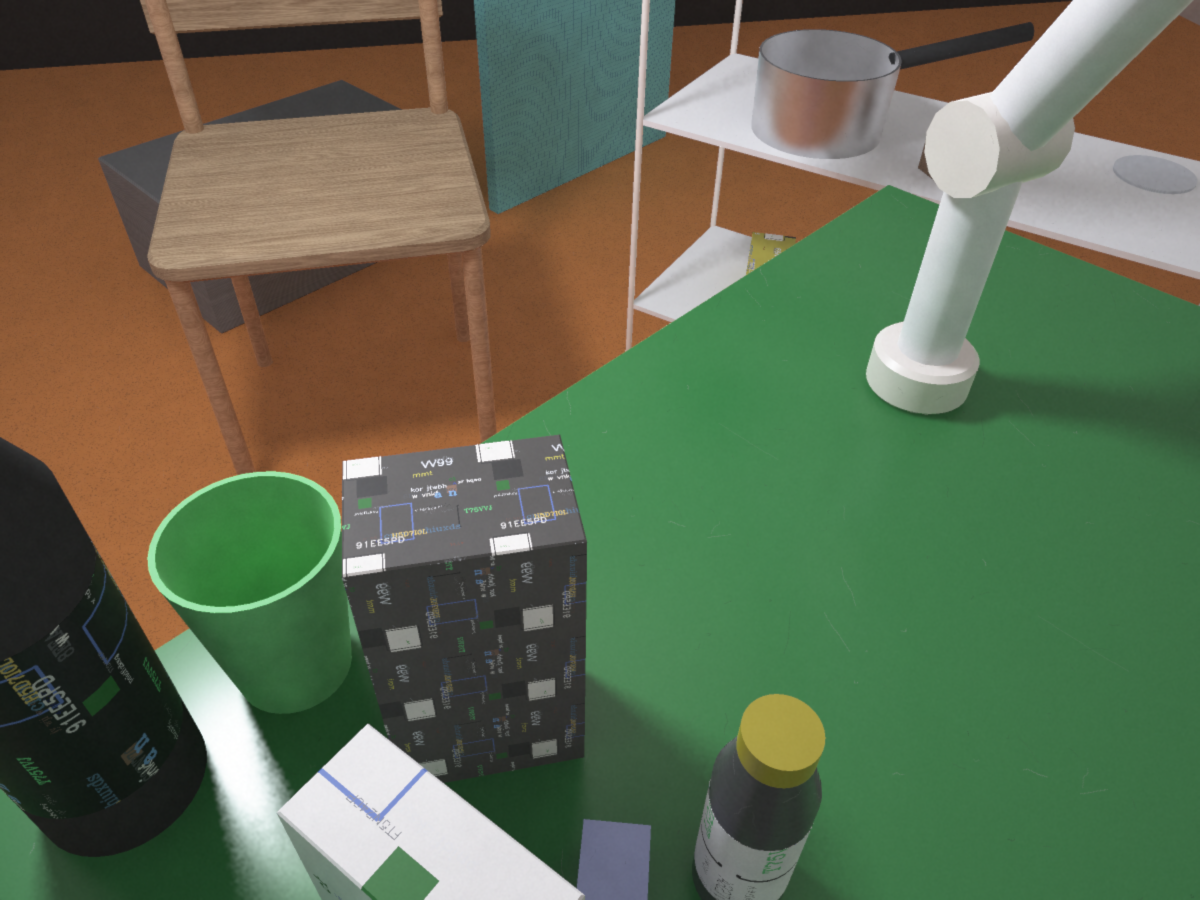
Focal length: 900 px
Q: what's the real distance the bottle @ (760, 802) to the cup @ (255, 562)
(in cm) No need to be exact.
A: Roughly 29 centimeters.
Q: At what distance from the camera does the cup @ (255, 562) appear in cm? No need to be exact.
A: Roughly 47 centimeters.
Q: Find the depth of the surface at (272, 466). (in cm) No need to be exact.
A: Roughly 152 centimeters.
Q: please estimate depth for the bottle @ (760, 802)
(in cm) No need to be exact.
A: Roughly 33 centimeters.
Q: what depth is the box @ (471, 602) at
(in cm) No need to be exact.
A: Roughly 35 centimeters.
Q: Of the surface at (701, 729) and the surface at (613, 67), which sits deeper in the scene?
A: The surface at (613, 67).
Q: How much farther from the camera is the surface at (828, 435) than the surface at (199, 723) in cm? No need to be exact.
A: Roughly 17 centimeters.
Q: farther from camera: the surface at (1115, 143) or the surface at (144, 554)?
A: The surface at (144, 554).
